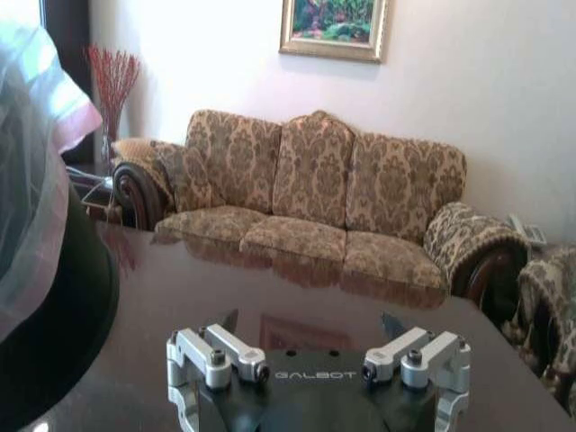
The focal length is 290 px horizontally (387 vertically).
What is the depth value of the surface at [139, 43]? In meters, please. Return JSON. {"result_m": 2.65}
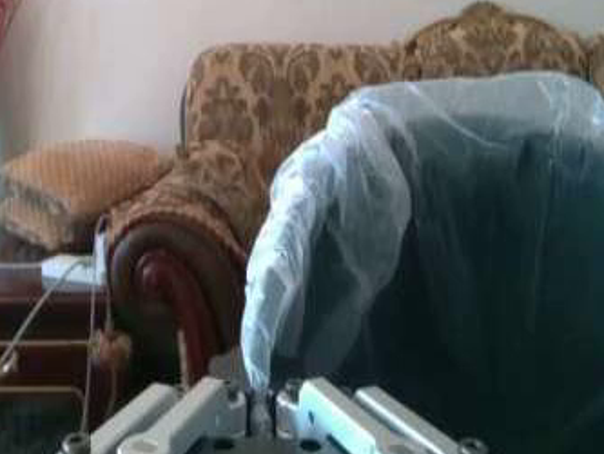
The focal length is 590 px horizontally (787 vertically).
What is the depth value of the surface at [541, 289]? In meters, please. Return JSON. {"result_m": 0.27}
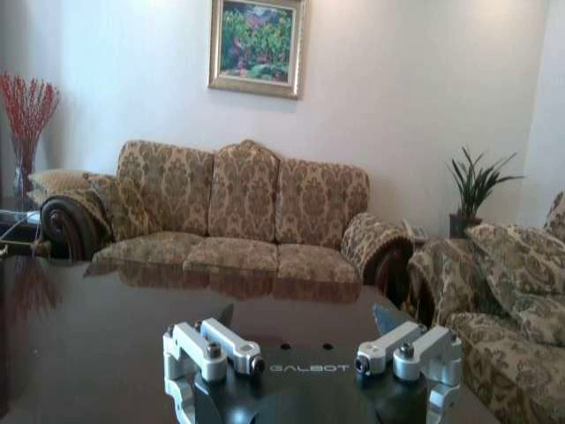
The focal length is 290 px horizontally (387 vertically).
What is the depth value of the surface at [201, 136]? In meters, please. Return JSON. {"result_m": 2.62}
